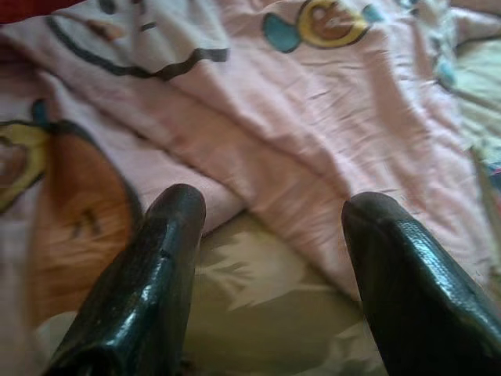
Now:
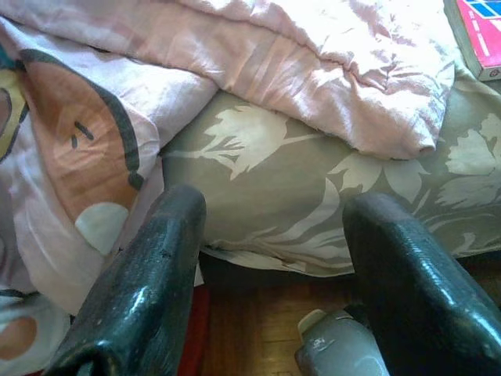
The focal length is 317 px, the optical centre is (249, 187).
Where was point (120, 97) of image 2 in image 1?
[144, 194]
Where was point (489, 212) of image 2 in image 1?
out of view
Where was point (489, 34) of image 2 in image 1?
out of view
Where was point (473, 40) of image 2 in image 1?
out of view
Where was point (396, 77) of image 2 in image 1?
hidden
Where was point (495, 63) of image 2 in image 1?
out of view
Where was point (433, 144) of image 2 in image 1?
hidden
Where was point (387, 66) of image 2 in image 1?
hidden
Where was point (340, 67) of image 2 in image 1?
hidden
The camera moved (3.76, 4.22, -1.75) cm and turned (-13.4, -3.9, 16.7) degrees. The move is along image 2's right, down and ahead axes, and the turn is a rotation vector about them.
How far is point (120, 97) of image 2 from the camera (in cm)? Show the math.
In image 1: (144, 194)
Lens distortion: small
Corrected for the turn = (144, 194) rotated by (13.4, 3.9, -16.7) degrees = (162, 147)
Shift in y = 147 - 97 = 50 px
Pixels from centre = 147 - 187 = -40 px
Depth = (focal length * move down - pixels from centre * move ahead) / shift = (317 * 4.22 - (-40) * (-1.75)) / 50 = (1337.74 - 70) / 50 = 1267.74 / 50 = 25.4 cm
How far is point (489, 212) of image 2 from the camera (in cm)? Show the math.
In image 1: out of view, so can't triangulate
Depth: about 29.6 cm
